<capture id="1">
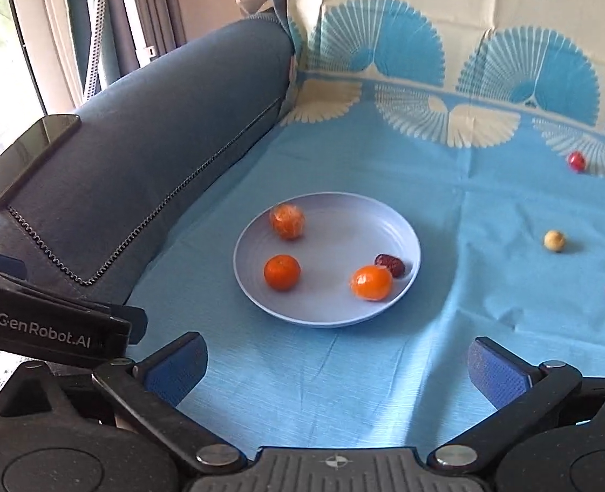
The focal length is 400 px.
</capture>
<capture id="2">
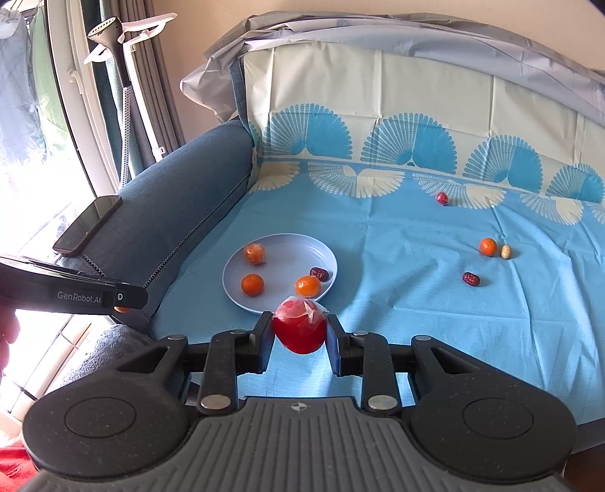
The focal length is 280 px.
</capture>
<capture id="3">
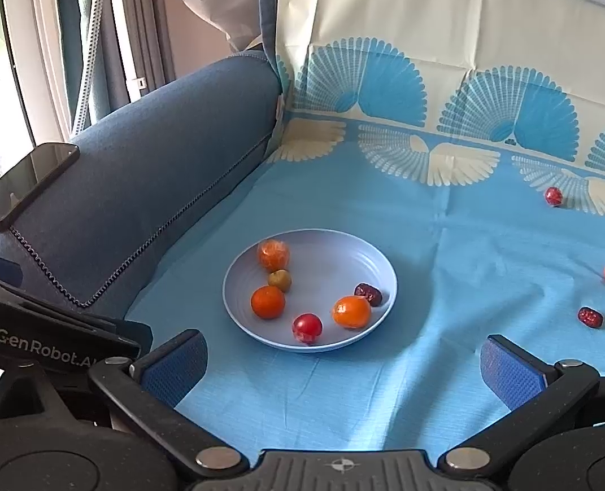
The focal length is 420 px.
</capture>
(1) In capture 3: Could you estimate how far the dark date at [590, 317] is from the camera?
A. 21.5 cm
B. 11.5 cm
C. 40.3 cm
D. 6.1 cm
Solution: C
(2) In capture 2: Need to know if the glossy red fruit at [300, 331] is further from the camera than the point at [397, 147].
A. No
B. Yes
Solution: A
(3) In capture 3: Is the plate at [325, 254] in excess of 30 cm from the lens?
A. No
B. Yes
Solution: B
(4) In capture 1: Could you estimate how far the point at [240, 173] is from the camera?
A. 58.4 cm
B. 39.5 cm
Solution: A
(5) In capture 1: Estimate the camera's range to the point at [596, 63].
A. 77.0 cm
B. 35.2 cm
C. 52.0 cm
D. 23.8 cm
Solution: C
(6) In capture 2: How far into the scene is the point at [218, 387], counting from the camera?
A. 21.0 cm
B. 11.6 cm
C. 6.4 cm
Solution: C
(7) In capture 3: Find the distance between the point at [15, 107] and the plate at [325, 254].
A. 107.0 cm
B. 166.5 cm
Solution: A
